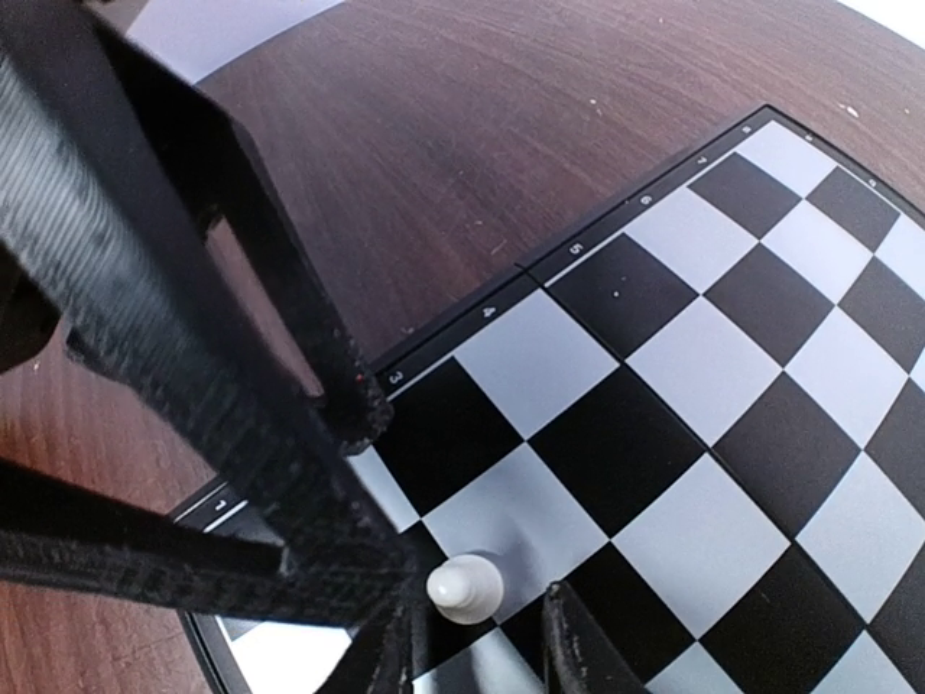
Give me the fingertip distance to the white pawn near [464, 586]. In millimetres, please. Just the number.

6

